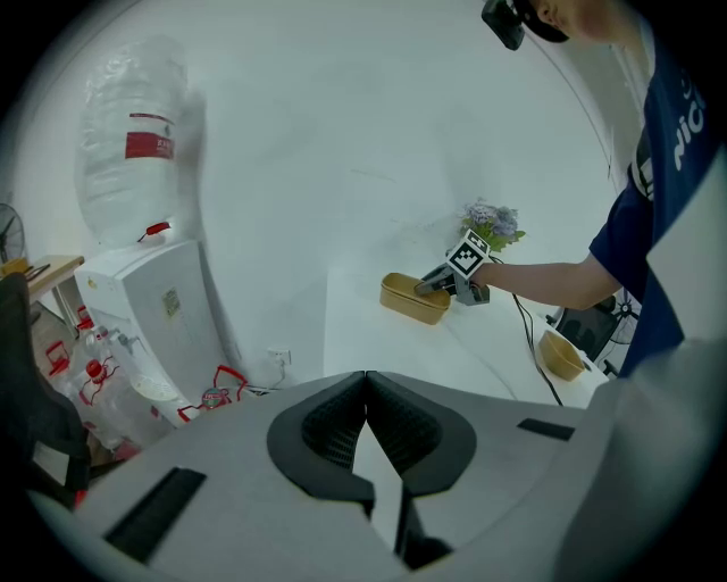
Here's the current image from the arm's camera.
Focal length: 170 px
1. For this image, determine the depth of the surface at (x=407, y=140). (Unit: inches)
It's 15.2 inches away.
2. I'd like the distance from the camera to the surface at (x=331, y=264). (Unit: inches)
Somewhere near 20.8 inches.
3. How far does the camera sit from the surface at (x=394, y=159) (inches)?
Depth: 16.1 inches.
